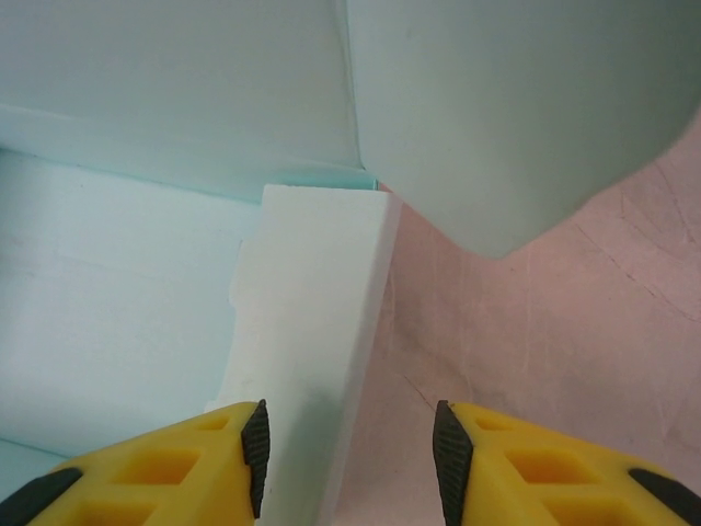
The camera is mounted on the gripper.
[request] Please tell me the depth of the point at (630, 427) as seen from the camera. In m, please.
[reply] 0.133 m.
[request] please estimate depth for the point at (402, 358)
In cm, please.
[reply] The depth is 14.1 cm.
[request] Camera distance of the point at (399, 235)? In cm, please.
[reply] Approximately 14.6 cm.
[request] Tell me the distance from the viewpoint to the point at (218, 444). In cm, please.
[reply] Approximately 7.1 cm.
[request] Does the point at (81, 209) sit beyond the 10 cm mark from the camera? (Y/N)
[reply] Y
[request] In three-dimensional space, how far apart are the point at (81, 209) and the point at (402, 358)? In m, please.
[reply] The distance is about 0.127 m.
